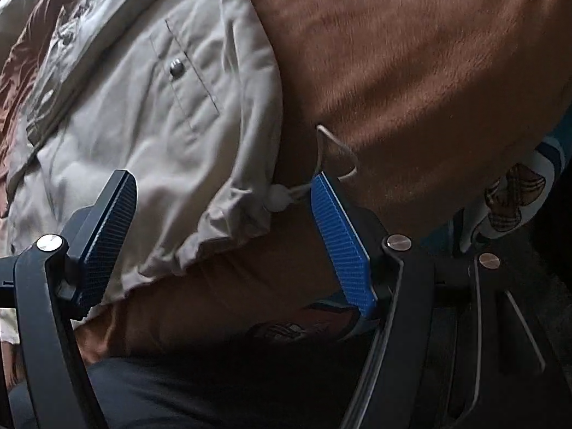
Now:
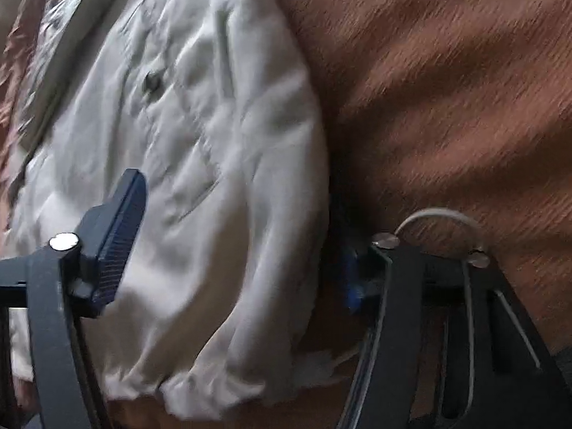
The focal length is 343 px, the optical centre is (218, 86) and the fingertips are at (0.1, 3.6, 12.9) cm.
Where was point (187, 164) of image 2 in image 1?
[200, 110]
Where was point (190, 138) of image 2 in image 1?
[206, 99]
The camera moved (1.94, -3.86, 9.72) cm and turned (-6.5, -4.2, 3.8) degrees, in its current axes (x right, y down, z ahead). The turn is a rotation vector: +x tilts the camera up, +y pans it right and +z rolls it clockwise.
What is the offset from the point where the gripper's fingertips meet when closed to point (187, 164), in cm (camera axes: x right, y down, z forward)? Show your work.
In image 1: (200, 110)
Lens distortion: small
With the camera's turn undone = (200, 110) rotated by (6.5, 4.2, -3.8) degrees = (226, 71)
Disparity in y = 71 − 164 = -93 px
Pixels from centre = 71 − 86 = -15 px
Depth = (focal length × move down − pixels from centre × move ahead) ÷ disparity = (343 × (-3.86) − (-15) × 9.72) ÷ (-93) = (-1323.98 − (-145.8)) ÷ (-93) = -1178.18 ÷ (-93) = 12.7 cm
Right of the camera = (x − centre x) × depth ÷ focal length = (187 − 218) × 12.7 ÷ 343 = -1.1 cm
Down from the camera = (y − centre y) × depth ÷ focal length = (164 − 86) × 12.7 ÷ 343 = 2.9 cm
Offset = (right, down, depth) − fingertips = (-1.1, 2.9, 12.7) − (0.1, 3.6, 12.9) = (-1.2, -0.7, -0.2) cm
Between the fingers? yes
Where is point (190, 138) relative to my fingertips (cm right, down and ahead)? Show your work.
In image 1: (206, 99)
Lens distortion: small
With the camera's turn undone = (206, 99) rotated by (6.5, 4.2, -3.8) degrees = (231, 60)
Disparity in y = 60 − 138 = -78 px
Pixels from centre = 60 − 86 = -26 px
Depth = (focal length × move down − pixels from centre × move ahead) ÷ disparity = (343 × (-3.86) − (-26) × 9.72) ÷ (-78) = (-1323.98 − (-252.72)) ÷ (-78) = -1071.26 ÷ (-78) = 13.7 cm
Right of the camera = (x − centre x) × depth ÷ focal length = (190 − 218) × 13.7 ÷ 343 = -1.1 cm
Down from the camera = (y − centre y) × depth ÷ focal length = (138 − 86) × 13.7 ÷ 343 = 2.1 cm
Offset = (right, down, depth) − fingertips = (-1.1, 2.1, 13.7) − (0.1, 3.6, 12.9) = (-1.2, -1.5, 0.8) cm
Between the fingers? maybe
